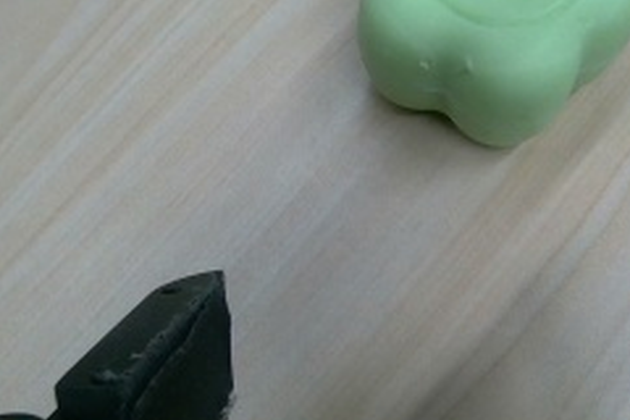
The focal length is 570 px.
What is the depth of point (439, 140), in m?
0.15
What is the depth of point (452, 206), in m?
0.15
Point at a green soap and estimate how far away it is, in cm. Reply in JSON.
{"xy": [492, 30], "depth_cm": 11.8}
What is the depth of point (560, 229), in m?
0.14
